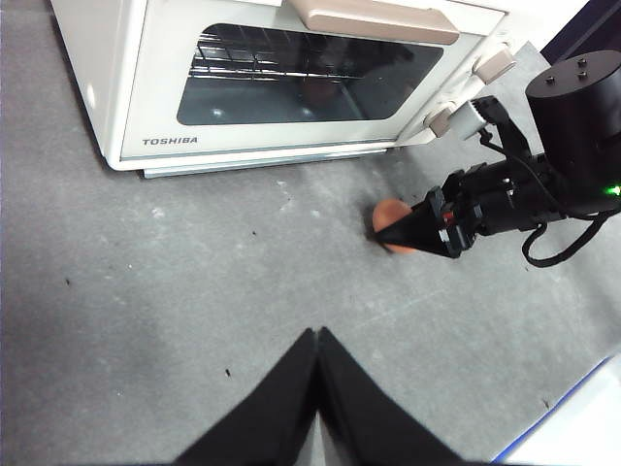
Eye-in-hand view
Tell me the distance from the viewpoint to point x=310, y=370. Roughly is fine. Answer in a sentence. I'd estimate 10 cm.
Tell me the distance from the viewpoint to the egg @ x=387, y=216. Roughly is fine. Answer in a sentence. I'd estimate 44 cm.
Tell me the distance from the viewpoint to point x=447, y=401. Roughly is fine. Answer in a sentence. I'd estimate 39 cm.
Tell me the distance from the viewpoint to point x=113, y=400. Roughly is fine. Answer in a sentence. I'd estimate 27 cm.
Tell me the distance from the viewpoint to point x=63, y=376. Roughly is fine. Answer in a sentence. I'd estimate 27 cm.
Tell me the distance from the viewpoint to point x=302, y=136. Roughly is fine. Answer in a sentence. I'd estimate 40 cm.
